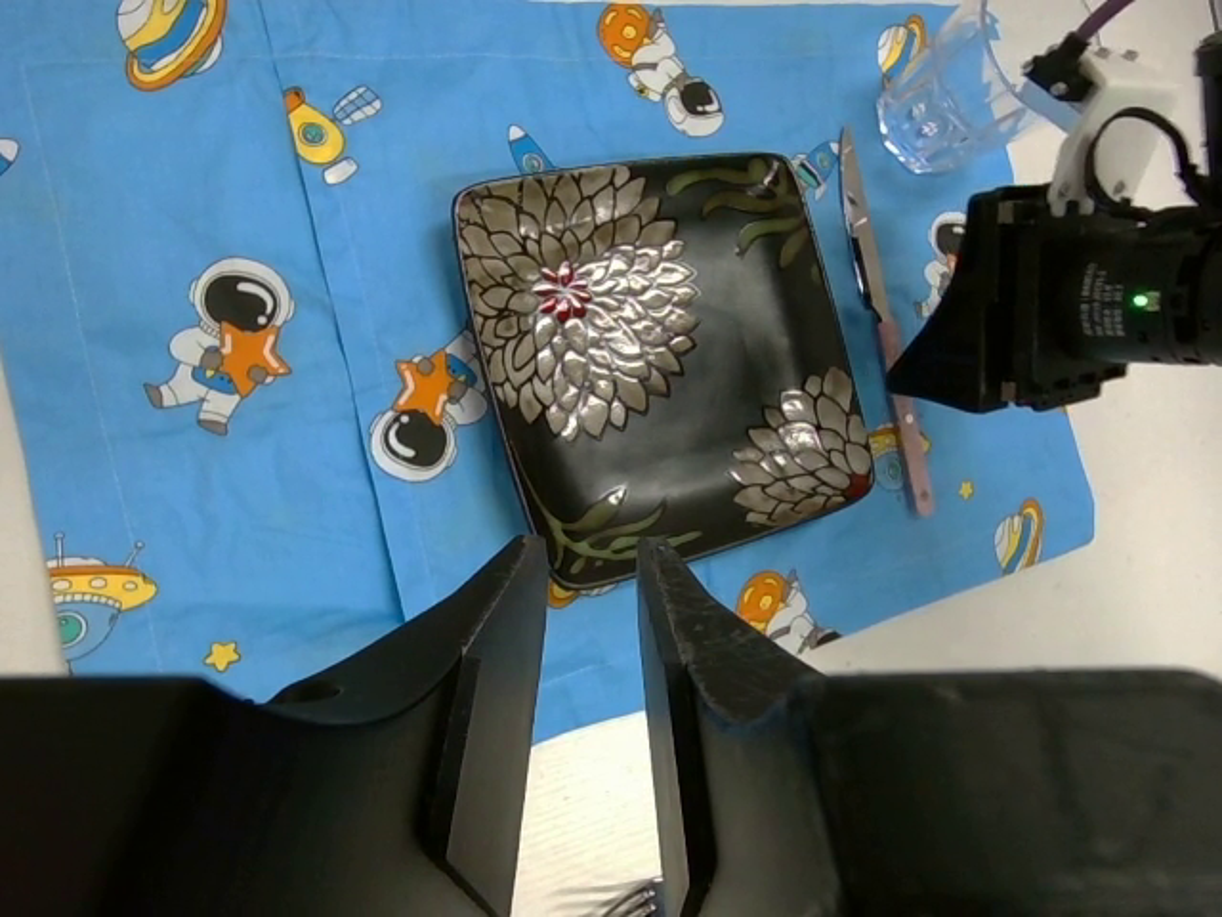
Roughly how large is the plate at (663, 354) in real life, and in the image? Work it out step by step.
True span ≈ 19.4 cm
Opposite edges: (611, 164), (717, 549)
Apparent span = sqrt((717 - 611)^2 + (549 - 164)^2) = 399 px
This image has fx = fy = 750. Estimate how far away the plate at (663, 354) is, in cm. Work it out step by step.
Depth = focal length * true span / apparent span = 750 * 19.4 / 399 = 36.5 cm
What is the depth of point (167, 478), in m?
0.306
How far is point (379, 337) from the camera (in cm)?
33.8
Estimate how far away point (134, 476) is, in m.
0.302
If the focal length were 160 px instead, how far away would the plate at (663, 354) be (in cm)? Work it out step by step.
Depth = focal length * true span / apparent span = 160 * 19.4 / 399 = 7.8 cm
